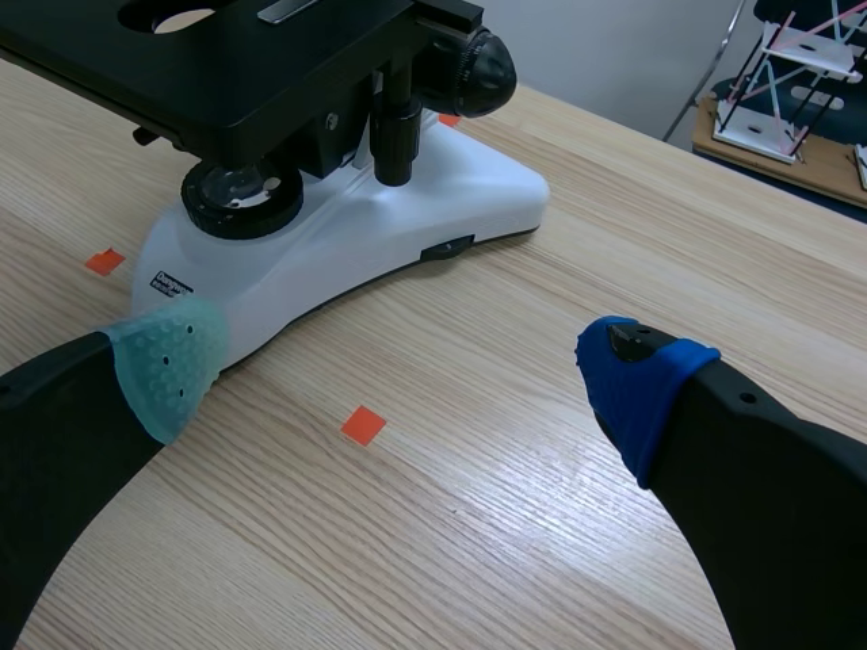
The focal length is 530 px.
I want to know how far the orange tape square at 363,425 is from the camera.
around 30.8cm
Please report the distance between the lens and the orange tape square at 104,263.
around 35.5cm
